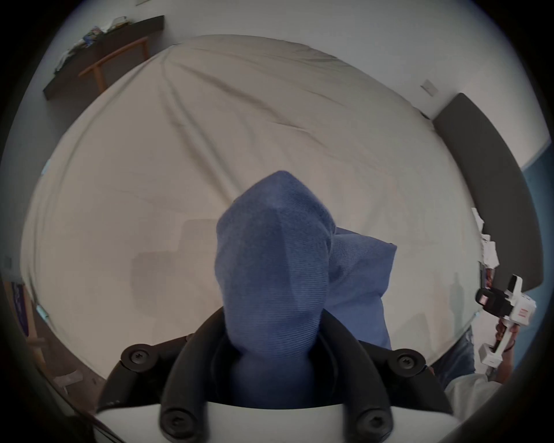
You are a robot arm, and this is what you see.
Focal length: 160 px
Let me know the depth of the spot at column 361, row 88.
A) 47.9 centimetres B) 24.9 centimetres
A)
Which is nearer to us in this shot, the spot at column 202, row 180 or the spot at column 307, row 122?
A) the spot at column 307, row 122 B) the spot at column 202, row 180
B)
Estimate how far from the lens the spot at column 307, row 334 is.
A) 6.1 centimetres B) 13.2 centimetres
A)
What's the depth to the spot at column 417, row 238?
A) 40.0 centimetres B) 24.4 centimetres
B)
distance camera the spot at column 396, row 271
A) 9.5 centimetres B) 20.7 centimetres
B)
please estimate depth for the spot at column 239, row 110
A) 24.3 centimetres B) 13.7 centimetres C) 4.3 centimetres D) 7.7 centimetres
A)
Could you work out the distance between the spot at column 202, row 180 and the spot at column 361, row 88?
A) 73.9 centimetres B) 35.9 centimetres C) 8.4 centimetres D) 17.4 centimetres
A)
